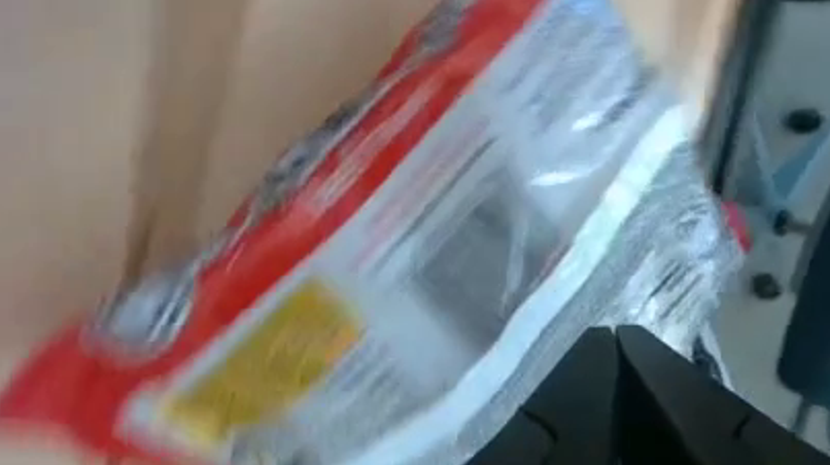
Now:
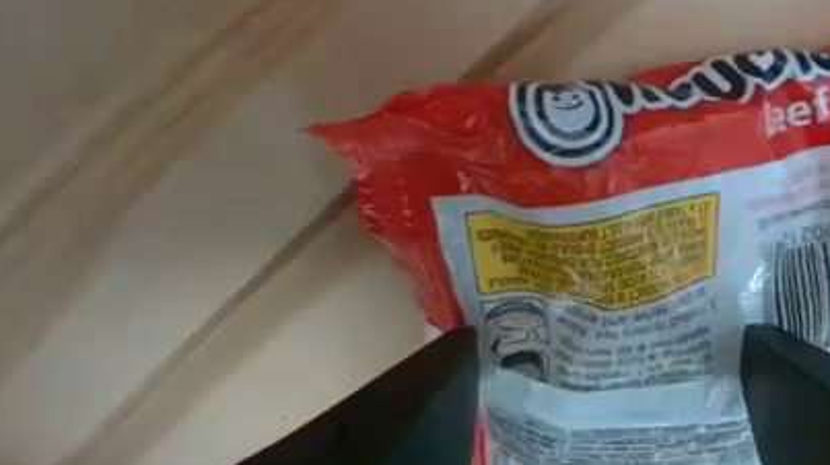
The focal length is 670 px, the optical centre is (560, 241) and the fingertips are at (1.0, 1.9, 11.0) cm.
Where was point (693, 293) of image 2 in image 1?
[362, 348]
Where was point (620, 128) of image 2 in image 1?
[193, 290]
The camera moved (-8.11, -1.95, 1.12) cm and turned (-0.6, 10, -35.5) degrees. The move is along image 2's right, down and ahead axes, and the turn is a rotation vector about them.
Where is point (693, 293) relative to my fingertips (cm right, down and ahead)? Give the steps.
Same point in image 1: (362, 348)
Lens distortion: small
With the camera's turn undone = (362, 348) rotated by (0.6, -10, 35.5) degrees = (208, 167)
Parallax in x = 208 − 693 = -485 px
Pixels from centre = 208 − 560 = -352 px
Depth = (focal length × move right − pixels from centre × move ahead) / parallax = (670 × (-8.11) − (-352) × 1.12) / (-485) = (-5433.7 − (-394.24)) / (-485) = -5039.46 / (-485) = 10.4 cm
Right of the camera = (x − centre x) × depth / focal length = (693 − 560) × 10.4 / 670 = 2.1 cm
Down from the camera = (y − centre y) × depth / focal length = (293 − 241) × 10.4 / 670 = 0.8 cm
From the fingertips = (right, down, depth) − fingertips = (2.1, 0.8, 10.4) − (1.0, 1.9, 11.0) = (1.1, -1.1, -0.6) cm
Between the fingers? maybe
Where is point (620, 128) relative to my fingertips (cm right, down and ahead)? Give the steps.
Same point in image 1: (193, 290)
Lens distortion: small
With the camera's turn undone = (193, 290) rotated by (0.6, -10, 35.5) degrees = (79, 2)
Parallax in x = 79 − 620 = -541 px
Pixels from centre = 79 − 560 = -481 px
Depth = (focal length × move right − pixels from centre × move ahead) / parallax = (670 × (-8.11) − (-481) × 1.12) / (-541) = (-5433.7 − (-538.72)) / (-541) = -4894.98 / (-541) = 9.0 cm
Right of the camera = (x − centre x) × depth / focal length = (620 − 560) × 9.0 / 670 = 0.8 cm
Down from the camera = (y − centre y) × depth / focal length = (128 − 241) × 9.0 / 670 = -1.5 cm
From the fingertips = (right, down, depth) − fingertips = (0.8, -1.5, 9.0) − (1.0, 1.9, 11.0) = (-0.2, -3.4, -2.0) cm
Between the fingers? no
